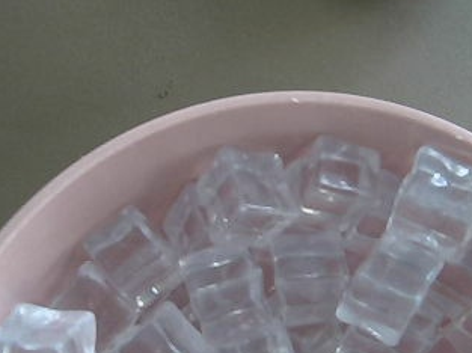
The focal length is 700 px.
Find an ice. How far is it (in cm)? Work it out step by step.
Pixel: (134, 258)
Edge pixels: (109, 224), (165, 296)
Apparent size = √((165 - 109)² + (296 - 224)²) = 91 px
Actual size ≈ 2.7 cm
Depth = focal length · actual size / apparent size = 700 · 2.7 / 91 = 20.8 cm
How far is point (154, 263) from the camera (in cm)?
20.9
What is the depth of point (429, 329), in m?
0.208
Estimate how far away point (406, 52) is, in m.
0.309
